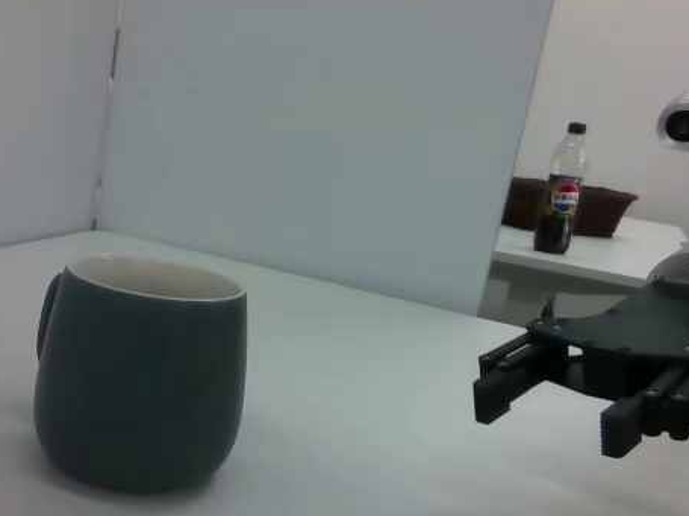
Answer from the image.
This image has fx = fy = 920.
**How wide is the cup from the gripper's point of view (millimeters)?**
~91 mm

**If I drew a straight line from the bottle near x=565, y=191 to the cup near x=140, y=376, how long would it be (millimeters)?**
~1466 mm

**Give the depth of the bottle relative to the camera. Answer in millimeters.**
~1671 mm

**Tell me the distance from the camera to the cup. Answer in millimeters.**
~377 mm

